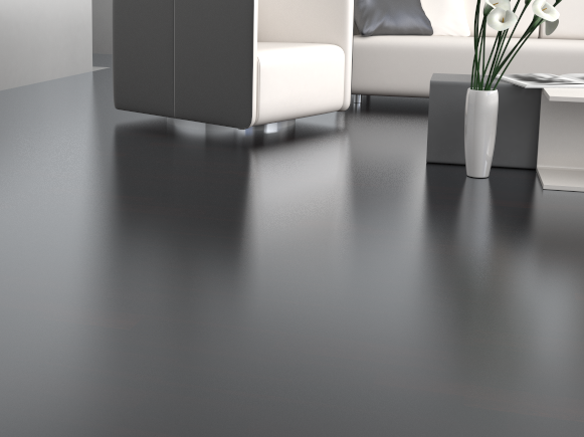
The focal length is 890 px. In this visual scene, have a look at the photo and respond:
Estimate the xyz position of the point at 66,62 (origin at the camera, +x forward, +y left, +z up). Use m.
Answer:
(5.94, 1.54, 1.06)

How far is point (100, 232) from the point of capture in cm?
238

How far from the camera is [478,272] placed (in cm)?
214

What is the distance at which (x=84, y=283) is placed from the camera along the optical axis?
1989 millimetres

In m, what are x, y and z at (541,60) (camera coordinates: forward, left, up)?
(4.65, -1.31, 0.83)

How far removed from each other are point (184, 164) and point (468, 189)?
1029 millimetres

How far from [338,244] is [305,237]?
4.0 inches

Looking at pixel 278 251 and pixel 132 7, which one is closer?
pixel 278 251

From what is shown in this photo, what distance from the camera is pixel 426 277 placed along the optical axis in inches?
82.6

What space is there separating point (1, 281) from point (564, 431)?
4.00ft

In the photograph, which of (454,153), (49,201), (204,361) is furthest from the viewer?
(454,153)

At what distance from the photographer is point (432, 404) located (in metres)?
1.49

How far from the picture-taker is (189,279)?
80.1 inches

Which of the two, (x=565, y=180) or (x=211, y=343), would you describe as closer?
(x=211, y=343)

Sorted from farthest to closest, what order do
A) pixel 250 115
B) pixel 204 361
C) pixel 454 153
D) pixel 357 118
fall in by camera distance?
pixel 357 118 → pixel 250 115 → pixel 454 153 → pixel 204 361

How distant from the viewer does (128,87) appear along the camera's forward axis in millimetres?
4128

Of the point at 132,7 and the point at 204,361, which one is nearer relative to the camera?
the point at 204,361

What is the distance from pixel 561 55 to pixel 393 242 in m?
2.69

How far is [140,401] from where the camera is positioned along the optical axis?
1465 millimetres

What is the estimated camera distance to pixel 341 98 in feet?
13.8

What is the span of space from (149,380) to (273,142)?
2.28m

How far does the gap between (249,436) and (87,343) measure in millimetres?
453

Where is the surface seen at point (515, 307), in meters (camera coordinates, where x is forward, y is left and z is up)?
(1.93, -0.47, -0.19)
